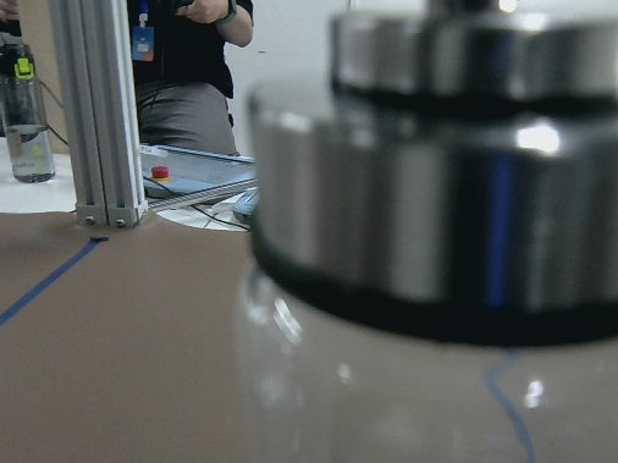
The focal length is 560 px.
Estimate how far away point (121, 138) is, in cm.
56.8
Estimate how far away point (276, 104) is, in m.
0.377
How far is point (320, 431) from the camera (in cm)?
28.2
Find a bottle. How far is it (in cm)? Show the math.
Position in the image: (23, 117)
Edges: (12, 45), (34, 182)
Apparent size = √((34 - 12)² + (182 - 45)²) = 139 px
Real size ≈ 23.6 cm
Distance = focal length × real size / apparent size = 560 × 23.6 / 139 = 95.1 cm
